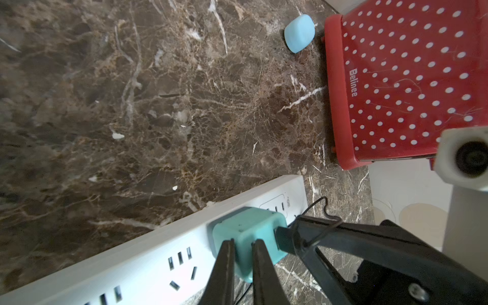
Prompt: If someone looked at this image through the back of the sheet, on which side of the red white-dotted toaster seen at <396, 79> would they see the teal plastic charger cube seen at <245, 232>, right or left?
Response: right

Prompt: If the arm carries something sideways from the teal plastic charger cube seen at <245, 232> to the white plastic power strip seen at <148, 253>, which direction does it move across the picture, left or right?
Response: left

Prompt: Which way should the gripper move sideways to back away from the white plastic power strip seen at <148, 253>, left or right, from the camera's view?
Response: right

Prompt: If a banner gradually covered the image from the top down, which of the teal plastic charger cube seen at <245, 232> or the red white-dotted toaster seen at <396, 79> would be hidden first?
Response: the red white-dotted toaster

Prompt: If a radar at the camera scanned the scene, which of the red white-dotted toaster seen at <396, 79> or the teal plastic charger cube seen at <245, 232> would give the shorter echo delay?
Response: the teal plastic charger cube

Prompt: If someone said the teal plastic charger cube seen at <245, 232> is farther from the camera than the red white-dotted toaster seen at <396, 79>, would they be wrong or right?
Response: wrong

